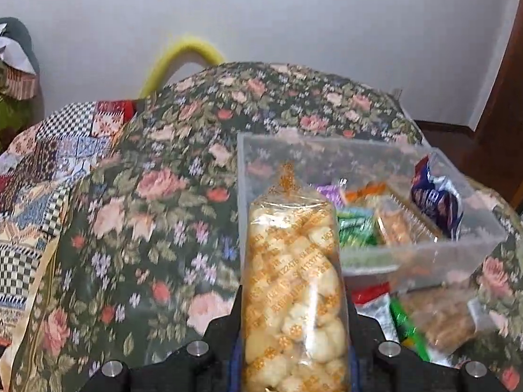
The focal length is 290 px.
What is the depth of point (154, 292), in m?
0.229
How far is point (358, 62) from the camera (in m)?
1.508
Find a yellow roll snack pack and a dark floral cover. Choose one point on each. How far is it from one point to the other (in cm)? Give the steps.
Yellow roll snack pack: at (295, 374), depth ~ 7.3 cm
Dark floral cover: at (143, 267), depth ~ 24.5 cm
Offset across the image ~ 14.3 cm
Depth offset = 24.5 - 7.3 = 17.2 cm
Total distance = sqrt(offset across the image**2 + depth offset**2) = sqrt(14.3**2 + 17.2**2) = 22.4 cm
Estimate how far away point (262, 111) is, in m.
0.569
